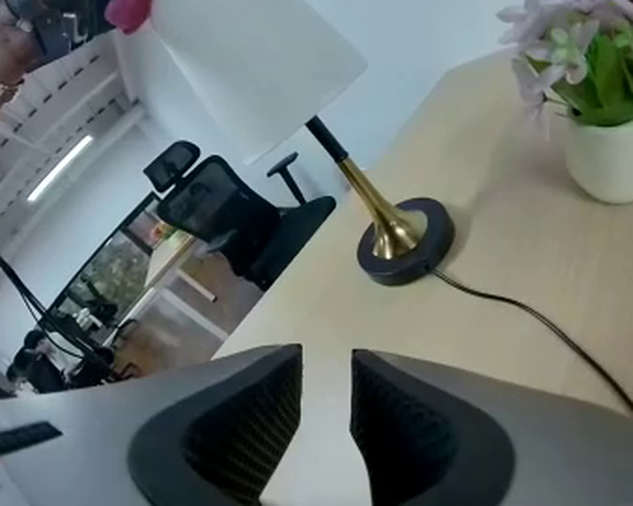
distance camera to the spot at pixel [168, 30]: 0.18 meters
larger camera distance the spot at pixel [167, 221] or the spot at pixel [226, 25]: the spot at pixel [167, 221]
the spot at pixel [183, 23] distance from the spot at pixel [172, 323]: 3.33 meters
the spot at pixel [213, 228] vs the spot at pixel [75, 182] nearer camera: the spot at pixel [213, 228]
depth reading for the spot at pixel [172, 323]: 2.98 meters
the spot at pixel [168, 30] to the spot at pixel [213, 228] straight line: 1.38 meters
